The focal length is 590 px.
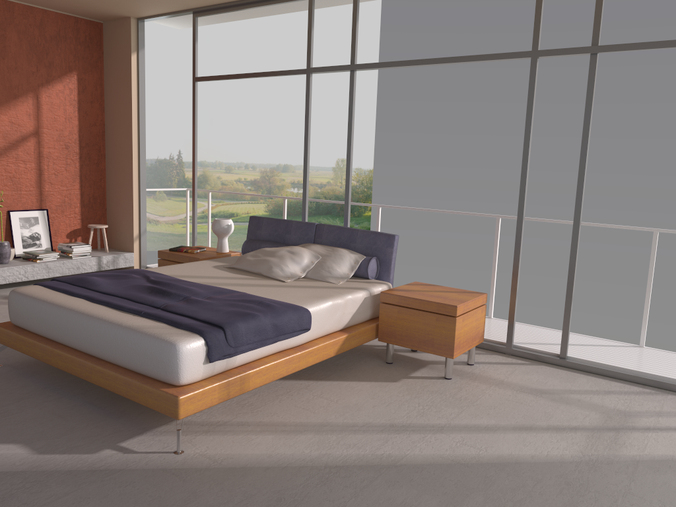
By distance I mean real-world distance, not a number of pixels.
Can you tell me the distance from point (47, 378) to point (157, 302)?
1.02 metres

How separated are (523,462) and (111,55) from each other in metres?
6.79

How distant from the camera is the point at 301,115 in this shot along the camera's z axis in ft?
80.7

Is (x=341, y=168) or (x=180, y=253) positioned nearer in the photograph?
(x=180, y=253)

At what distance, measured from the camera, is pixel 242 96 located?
23.9 meters

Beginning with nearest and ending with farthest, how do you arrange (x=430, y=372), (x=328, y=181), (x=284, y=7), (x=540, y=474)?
(x=540, y=474) < (x=430, y=372) < (x=284, y=7) < (x=328, y=181)

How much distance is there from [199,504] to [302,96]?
23239 millimetres

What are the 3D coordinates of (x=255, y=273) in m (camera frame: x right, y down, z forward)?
(-0.69, 0.17, 4.89)

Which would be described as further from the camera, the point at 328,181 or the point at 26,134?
the point at 328,181

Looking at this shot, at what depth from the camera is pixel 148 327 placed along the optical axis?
128 inches

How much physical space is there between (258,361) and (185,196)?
2139 cm

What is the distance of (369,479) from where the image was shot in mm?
2841

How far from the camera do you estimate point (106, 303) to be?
3674 millimetres

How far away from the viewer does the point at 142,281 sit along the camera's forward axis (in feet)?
14.0

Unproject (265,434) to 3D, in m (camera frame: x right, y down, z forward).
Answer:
(-0.41, 1.01, 3.27)

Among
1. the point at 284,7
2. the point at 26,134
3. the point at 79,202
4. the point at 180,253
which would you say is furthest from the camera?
the point at 79,202

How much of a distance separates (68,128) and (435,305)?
17.7ft

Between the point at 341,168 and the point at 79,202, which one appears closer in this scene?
the point at 79,202

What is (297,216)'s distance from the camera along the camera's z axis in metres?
25.2

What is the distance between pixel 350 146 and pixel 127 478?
12.1 feet

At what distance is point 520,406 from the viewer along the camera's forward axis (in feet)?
12.5

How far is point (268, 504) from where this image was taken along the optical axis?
2.60 m

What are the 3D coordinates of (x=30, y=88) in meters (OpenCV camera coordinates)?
(-3.56, -1.92, 6.78)
